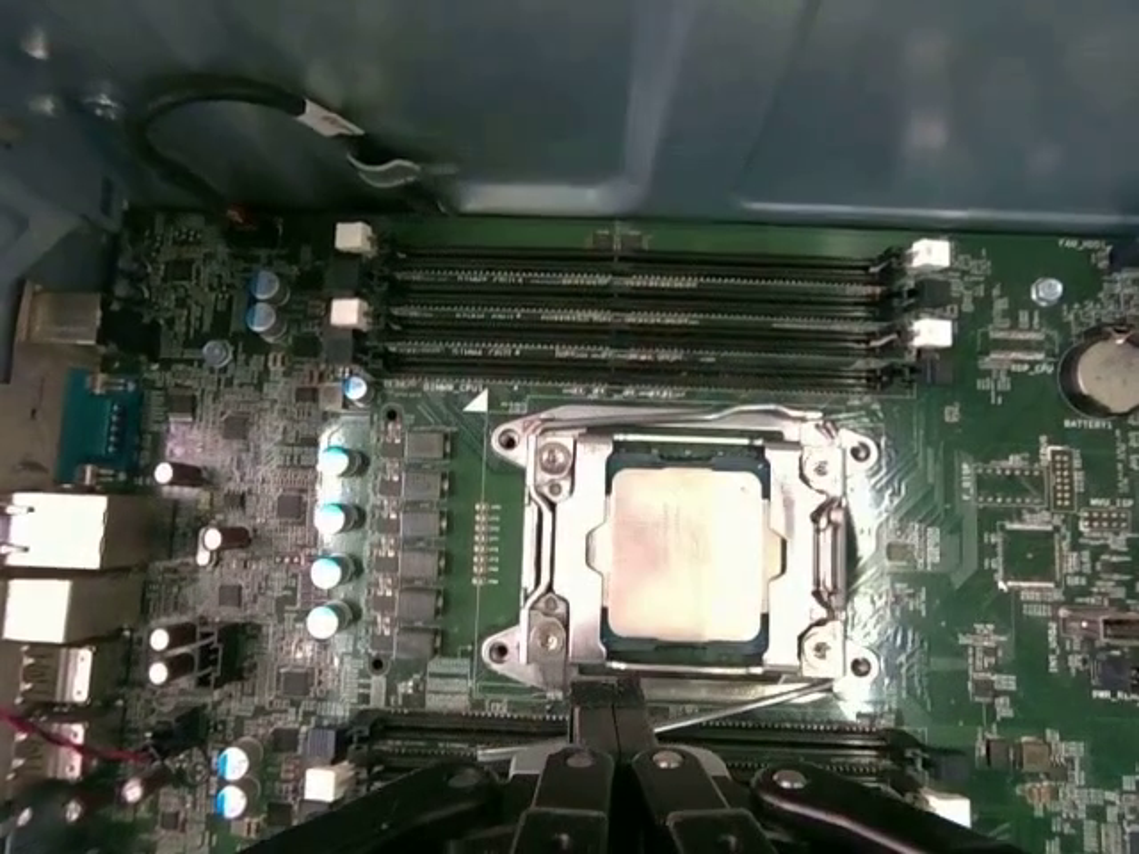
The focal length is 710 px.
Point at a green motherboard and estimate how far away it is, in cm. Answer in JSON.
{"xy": [990, 604], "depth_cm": 18.4}
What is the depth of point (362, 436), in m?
0.191
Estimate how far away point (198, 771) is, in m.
0.182
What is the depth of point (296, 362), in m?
0.193
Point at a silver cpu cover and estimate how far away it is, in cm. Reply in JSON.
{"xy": [659, 552], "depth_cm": 17.9}
